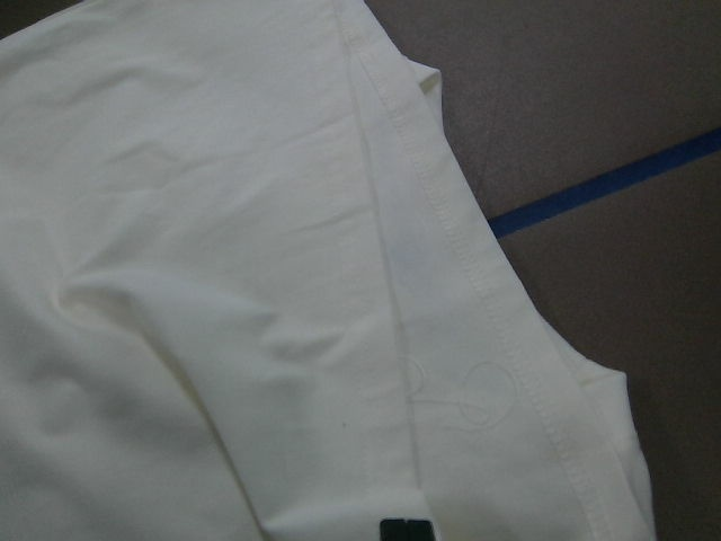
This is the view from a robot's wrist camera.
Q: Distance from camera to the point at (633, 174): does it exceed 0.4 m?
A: No.
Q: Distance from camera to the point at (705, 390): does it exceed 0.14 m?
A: Yes.
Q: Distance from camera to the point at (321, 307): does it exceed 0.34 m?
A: No.
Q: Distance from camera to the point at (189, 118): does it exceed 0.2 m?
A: Yes.
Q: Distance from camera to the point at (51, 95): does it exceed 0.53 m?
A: No.
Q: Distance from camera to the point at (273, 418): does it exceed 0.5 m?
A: No.
